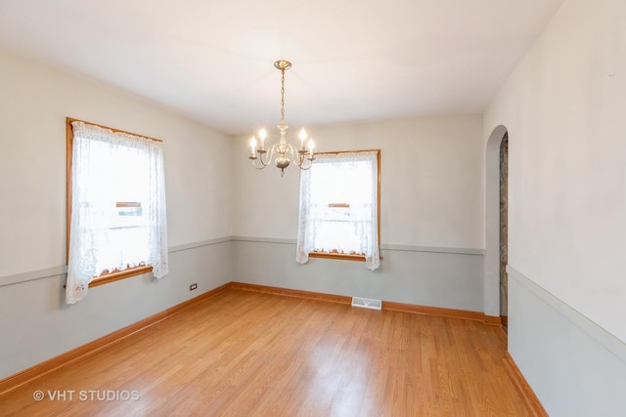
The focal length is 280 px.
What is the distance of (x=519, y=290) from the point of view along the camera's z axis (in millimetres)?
2289

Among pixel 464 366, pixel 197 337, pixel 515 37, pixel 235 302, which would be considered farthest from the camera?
pixel 235 302

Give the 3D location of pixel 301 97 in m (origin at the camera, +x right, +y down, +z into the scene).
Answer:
(-0.12, -1.22, 3.05)

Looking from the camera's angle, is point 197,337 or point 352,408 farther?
point 197,337

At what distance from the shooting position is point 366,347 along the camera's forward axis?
2848mm

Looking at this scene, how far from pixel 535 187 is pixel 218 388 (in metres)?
2.80

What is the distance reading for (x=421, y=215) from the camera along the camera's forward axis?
12.3 ft

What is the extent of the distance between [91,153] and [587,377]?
3985 millimetres

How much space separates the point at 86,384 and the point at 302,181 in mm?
3158

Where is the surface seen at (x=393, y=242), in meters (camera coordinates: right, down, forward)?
(1.12, 0.48, 3.89)

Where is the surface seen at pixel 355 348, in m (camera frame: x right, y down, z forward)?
(0.43, 1.42, 2.83)

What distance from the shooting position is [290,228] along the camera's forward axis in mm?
4457

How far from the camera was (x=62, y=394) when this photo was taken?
2.11m

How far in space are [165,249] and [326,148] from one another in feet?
8.41

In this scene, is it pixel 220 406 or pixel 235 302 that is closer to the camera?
pixel 220 406

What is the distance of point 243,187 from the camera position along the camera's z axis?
15.6 feet

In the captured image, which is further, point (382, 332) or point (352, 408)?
point (382, 332)

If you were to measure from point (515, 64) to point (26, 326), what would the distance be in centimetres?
454

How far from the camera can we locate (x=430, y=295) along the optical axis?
12.2 feet

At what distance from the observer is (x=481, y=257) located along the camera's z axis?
11.5ft

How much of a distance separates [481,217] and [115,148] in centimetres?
427

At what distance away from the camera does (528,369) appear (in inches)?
83.0

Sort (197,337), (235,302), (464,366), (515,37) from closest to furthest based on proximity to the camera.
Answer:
1. (515,37)
2. (464,366)
3. (197,337)
4. (235,302)
